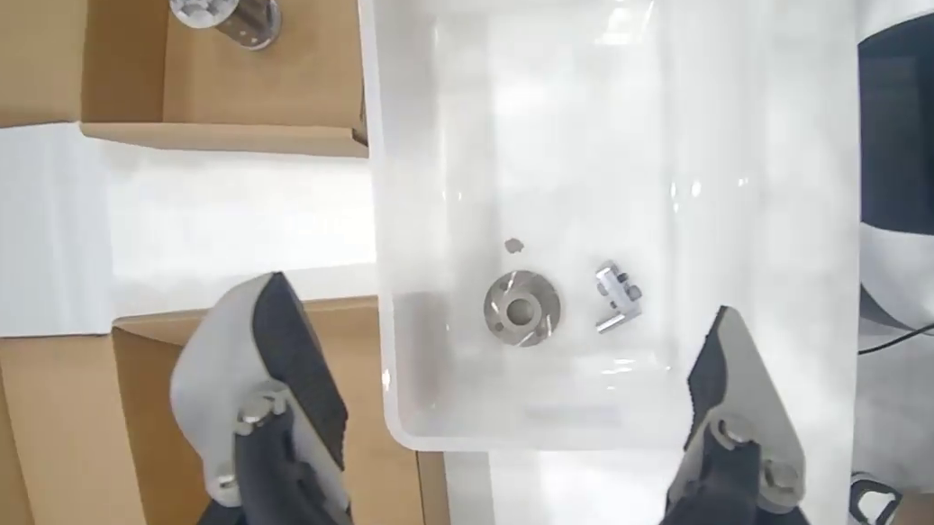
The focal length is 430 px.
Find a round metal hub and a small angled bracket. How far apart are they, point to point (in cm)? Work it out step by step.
Round metal hub: at (522, 308), depth ≈ 30.6 cm
Small angled bracket: at (618, 294), depth ≈ 30.4 cm
Offset in the image plane ≈ 6.8 cm
Depth offset = 30.6 − 30.4 = 0.2 cm
Total distance = √(offset in the image plane² + depth offset²) = √(6.8² + 0.2²) = 6.8 cm
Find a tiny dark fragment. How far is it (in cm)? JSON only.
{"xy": [512, 247], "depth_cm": 31.4}
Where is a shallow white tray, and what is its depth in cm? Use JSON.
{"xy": [373, 83], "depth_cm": 22.7}
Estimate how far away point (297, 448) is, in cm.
8.3
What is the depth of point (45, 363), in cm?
32.4
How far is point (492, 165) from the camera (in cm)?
31.1
